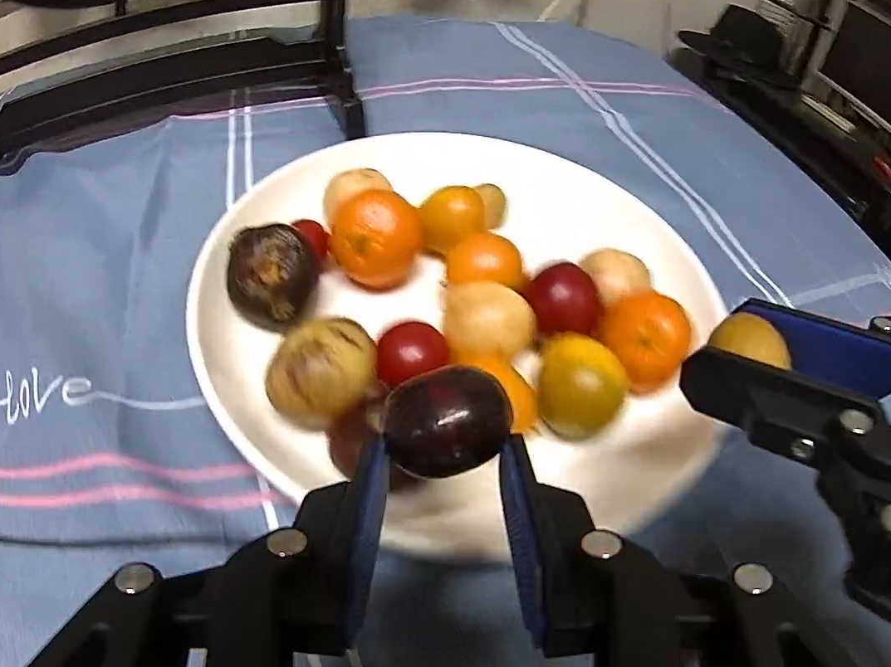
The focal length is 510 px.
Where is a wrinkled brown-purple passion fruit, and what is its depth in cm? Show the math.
Location: (273, 273)
Endpoints: (264, 329), (279, 223)
Span in the image = √((279 - 264)² + (329 - 223)²) = 107 px
Actual span ≈ 4.7 cm
Depth = focal length · actual span / span in the image = 510 · 4.7 / 107 = 22.4 cm
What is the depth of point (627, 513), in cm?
16.0
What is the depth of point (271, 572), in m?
0.071
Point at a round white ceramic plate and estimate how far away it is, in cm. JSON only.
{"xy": [242, 389], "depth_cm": 18.8}
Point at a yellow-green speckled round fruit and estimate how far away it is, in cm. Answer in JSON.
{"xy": [753, 339], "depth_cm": 11.3}
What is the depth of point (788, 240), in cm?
32.6
